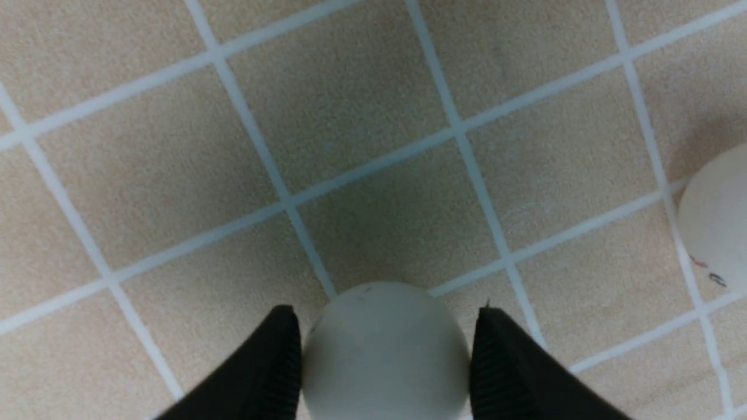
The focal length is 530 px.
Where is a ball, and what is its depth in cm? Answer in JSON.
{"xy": [714, 199], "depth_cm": 12.6}
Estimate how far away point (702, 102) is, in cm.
14.3
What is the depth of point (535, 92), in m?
0.14
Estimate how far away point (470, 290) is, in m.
0.14
